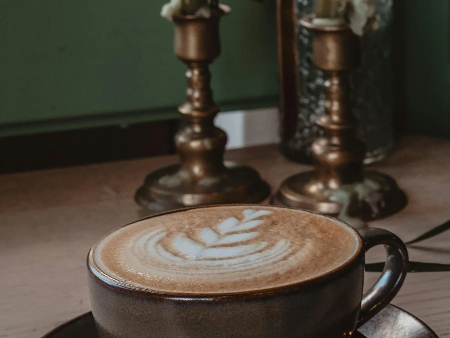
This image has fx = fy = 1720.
Which is nearest the camera out of the brass candlestick at x=339, y=142 and the coffee cup?
Answer: Closer: the coffee cup
The point at x=121, y=41 to the coffee cup at x=234, y=307, how far?
Answer: That's roughly 354 millimetres.
From where the camera stands, is the point at x=200, y=237 or the point at x=11, y=8 closer?
Answer: The point at x=200, y=237 sits closer.
what depth is the point at x=443, y=84 at
Answer: Approximately 948 millimetres.
Find the depth of the point at x=121, y=41.
Answer: Close to 919 millimetres.
Distance from the point at x=443, y=84 to the brass candlestick at x=339, y=142?
Answer: Around 148 millimetres, point to point.
